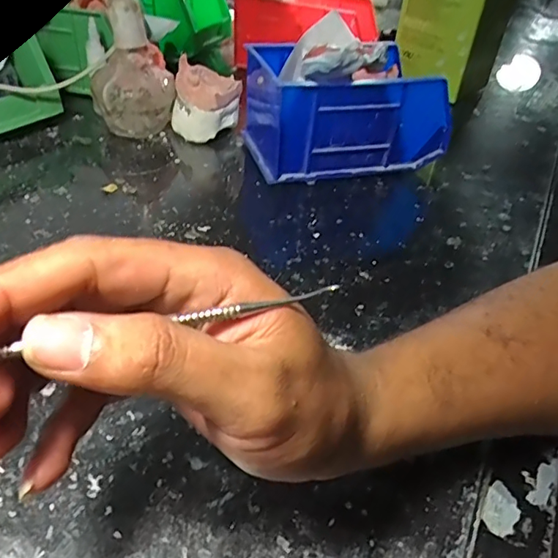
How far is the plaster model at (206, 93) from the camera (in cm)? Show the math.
Opposite edges: (186, 55), (186, 141)
Physical size ≈ 8.3 cm
Size in pixels = 141 - 55 = 86 px
Focal length ≈ 520 px
Depth = focal length × physical size / size in pixels = 520 × 8.3 / 86 = 50.2 cm
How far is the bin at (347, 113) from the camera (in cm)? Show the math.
Opposite edges: (246, 113), (451, 113)
Physical size ≈ 18.8 cm
Size in pixels = 451 - 246 = 205 px
Depth = focal length × physical size / size in pixels = 520 × 18.8 / 205 = 47.7 cm
